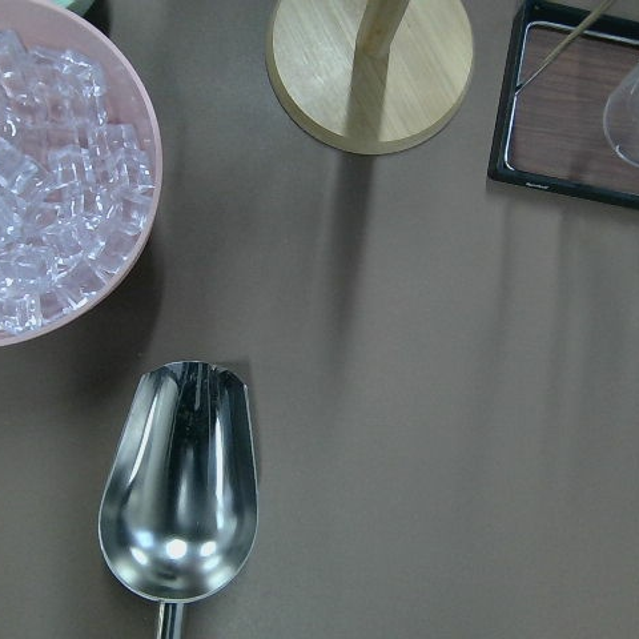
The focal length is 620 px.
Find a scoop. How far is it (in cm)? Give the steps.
Pixel: (179, 506)
Opposite edges: (101, 500), (256, 500)
Apparent span = 256 - 101 = 155 px
Real span ~ 9.5 cm
Distance from the camera = focal length * real span / apparent span = 620 * 9.5 / 155 = 38.0 cm
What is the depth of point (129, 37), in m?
0.440
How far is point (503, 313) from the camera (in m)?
0.437
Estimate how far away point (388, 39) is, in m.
0.413
